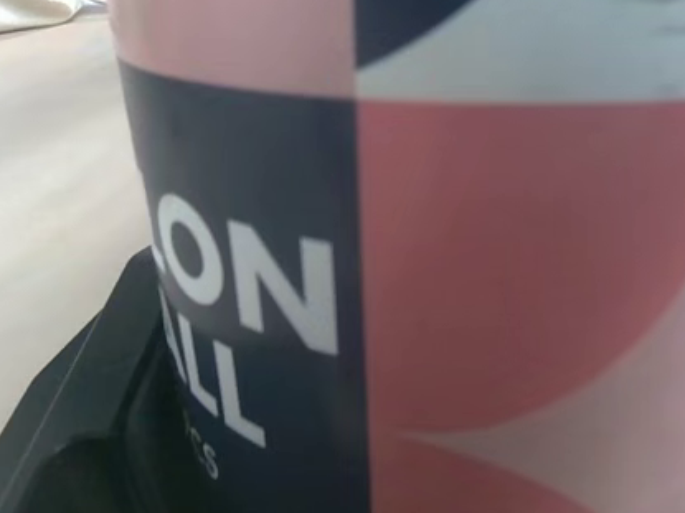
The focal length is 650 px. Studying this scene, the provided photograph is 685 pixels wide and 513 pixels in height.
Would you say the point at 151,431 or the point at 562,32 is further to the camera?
the point at 151,431

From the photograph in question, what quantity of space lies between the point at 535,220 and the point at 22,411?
49mm

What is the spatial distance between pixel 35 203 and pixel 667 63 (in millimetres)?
222

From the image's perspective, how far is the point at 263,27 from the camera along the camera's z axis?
45 millimetres

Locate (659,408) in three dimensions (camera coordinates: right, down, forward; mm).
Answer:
(26, 12, 52)

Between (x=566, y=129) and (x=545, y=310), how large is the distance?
14 mm

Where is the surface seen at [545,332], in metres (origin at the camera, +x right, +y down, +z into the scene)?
(0.015, 0.006, 0.048)

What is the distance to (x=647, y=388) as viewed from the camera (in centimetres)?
5.1

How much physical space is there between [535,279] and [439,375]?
0.011 metres

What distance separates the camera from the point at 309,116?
0.046m

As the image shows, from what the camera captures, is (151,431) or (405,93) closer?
(405,93)

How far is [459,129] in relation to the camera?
0.043m

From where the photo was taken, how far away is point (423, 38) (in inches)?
1.62

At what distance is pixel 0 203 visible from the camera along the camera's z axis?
0.740ft

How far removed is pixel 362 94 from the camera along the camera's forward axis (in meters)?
0.044

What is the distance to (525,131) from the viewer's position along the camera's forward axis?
0.042 metres

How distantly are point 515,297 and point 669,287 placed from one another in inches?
0.45

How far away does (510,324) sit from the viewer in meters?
0.048

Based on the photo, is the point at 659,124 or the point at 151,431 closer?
the point at 659,124

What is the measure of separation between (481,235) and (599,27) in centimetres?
1.6

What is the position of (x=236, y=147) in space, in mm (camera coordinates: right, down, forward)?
(-8, -8, 51)
